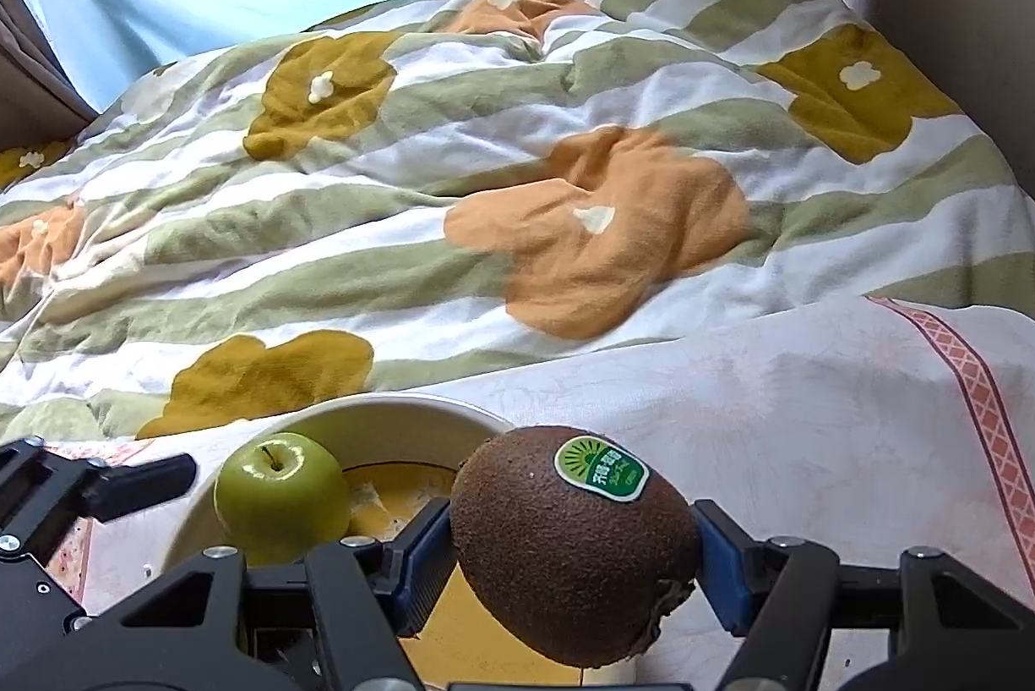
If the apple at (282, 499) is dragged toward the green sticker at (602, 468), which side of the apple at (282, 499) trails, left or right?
left
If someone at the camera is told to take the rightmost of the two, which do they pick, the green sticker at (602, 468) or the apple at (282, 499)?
the green sticker
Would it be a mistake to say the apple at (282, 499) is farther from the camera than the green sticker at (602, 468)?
no
